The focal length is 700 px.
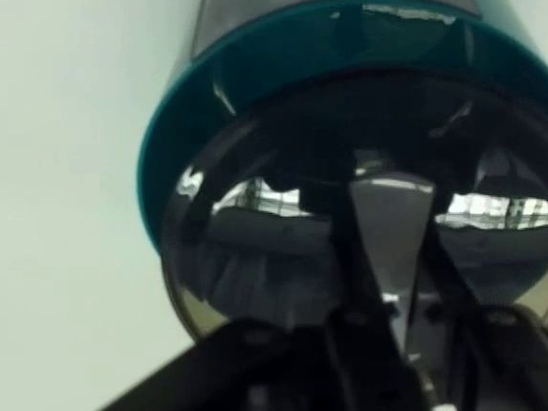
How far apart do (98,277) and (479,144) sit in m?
0.214

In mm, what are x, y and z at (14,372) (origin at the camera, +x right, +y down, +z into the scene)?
(-139, 90, 374)

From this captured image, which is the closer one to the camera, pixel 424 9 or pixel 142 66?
pixel 424 9

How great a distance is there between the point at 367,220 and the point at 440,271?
0.021 metres

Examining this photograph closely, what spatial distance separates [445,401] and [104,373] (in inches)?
10.30

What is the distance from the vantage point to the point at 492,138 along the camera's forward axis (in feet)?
0.505

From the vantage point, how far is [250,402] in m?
0.115

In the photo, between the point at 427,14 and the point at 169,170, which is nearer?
the point at 427,14

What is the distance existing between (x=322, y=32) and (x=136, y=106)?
0.424 ft

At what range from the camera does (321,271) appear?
0.559ft

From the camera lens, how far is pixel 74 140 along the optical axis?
272 mm

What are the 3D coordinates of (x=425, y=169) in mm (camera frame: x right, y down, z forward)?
(34, -8, 158)

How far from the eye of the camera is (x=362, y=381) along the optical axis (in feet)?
0.334

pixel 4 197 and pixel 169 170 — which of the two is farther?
pixel 4 197

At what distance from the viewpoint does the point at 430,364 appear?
0.486 ft

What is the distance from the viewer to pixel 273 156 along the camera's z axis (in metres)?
0.157

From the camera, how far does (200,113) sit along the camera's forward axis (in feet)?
0.521

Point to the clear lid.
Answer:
[261,258]
